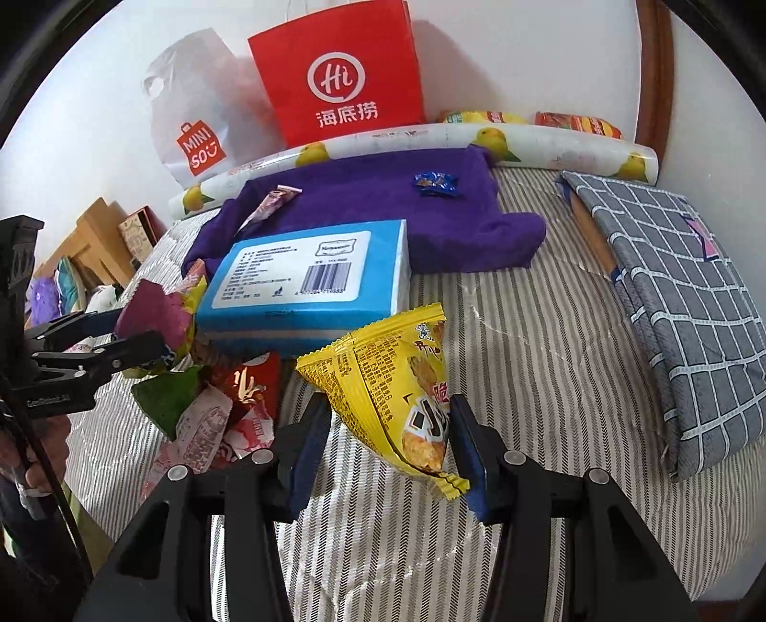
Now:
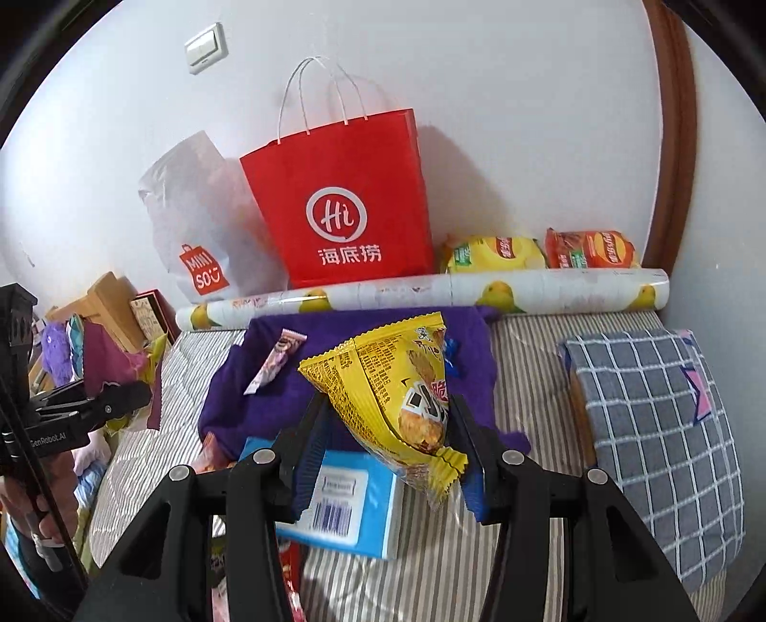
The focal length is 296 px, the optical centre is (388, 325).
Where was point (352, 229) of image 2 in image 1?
[350, 88]
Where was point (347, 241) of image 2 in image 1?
[345, 101]
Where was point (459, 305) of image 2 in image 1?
[455, 146]
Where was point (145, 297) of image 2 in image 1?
[135, 214]
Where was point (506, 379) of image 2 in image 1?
[507, 203]
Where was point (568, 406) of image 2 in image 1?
[573, 226]
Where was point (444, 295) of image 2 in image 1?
[439, 138]
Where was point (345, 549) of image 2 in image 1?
[340, 311]
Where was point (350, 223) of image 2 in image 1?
[348, 83]
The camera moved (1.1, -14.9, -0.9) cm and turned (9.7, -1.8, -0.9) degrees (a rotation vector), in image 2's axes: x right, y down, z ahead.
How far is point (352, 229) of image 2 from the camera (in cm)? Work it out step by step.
Match in image 1: (350, 88)
Lens distortion: too large to triangulate
Depth by eye ≈ 38.1 cm
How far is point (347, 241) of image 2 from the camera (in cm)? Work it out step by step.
Match in image 1: (345, 101)
Lens distortion: too large to triangulate
Depth by eye ≈ 39.6 cm
